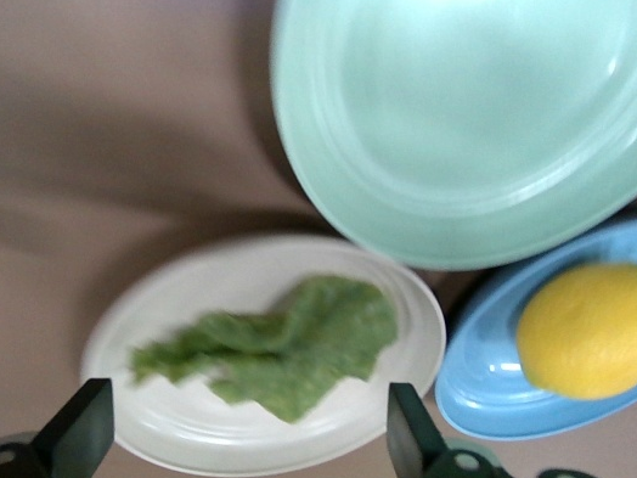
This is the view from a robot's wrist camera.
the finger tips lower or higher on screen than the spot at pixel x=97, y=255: lower
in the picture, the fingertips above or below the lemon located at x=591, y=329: below
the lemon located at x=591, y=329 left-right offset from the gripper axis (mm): right: 175
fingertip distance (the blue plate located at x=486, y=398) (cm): 24.0
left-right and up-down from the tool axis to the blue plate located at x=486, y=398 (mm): right: 158 and down: 75
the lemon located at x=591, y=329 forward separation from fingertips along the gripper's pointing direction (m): 0.085
